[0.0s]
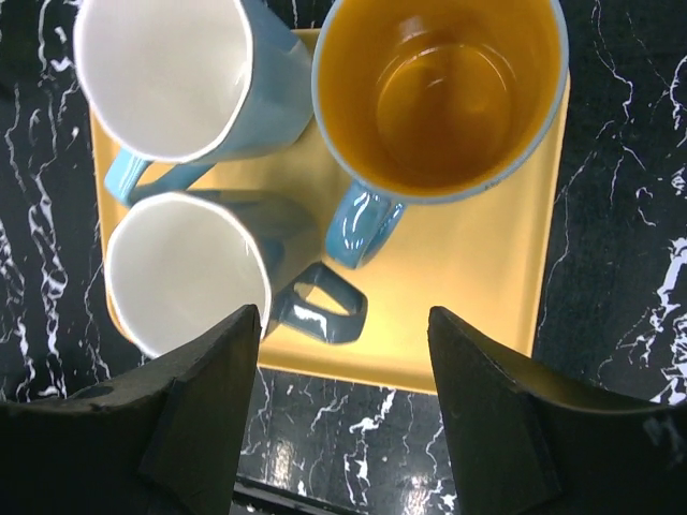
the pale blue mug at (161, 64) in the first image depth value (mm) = 173
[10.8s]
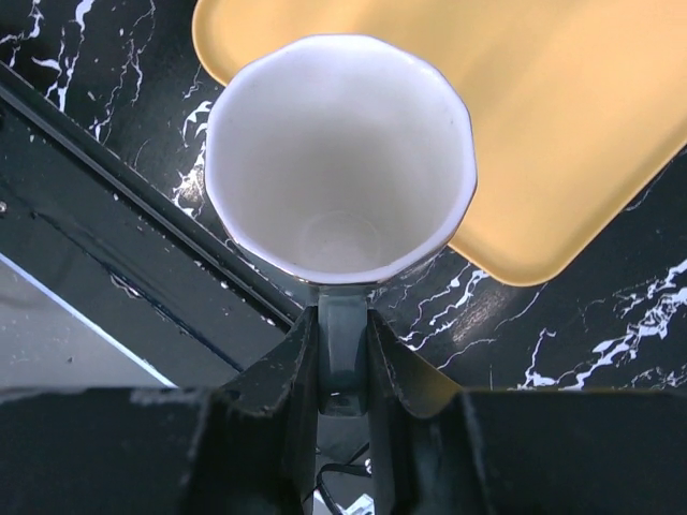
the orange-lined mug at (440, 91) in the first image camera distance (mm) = 240
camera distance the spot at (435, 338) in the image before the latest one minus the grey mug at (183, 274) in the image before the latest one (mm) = -67
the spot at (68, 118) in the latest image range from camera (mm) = 327
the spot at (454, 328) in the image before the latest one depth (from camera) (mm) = 118
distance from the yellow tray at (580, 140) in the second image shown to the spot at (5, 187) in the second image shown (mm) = 448
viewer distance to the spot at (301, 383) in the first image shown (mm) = 311
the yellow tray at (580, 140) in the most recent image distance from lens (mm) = 275
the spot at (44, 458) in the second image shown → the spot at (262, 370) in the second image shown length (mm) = 59
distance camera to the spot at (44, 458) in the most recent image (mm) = 31
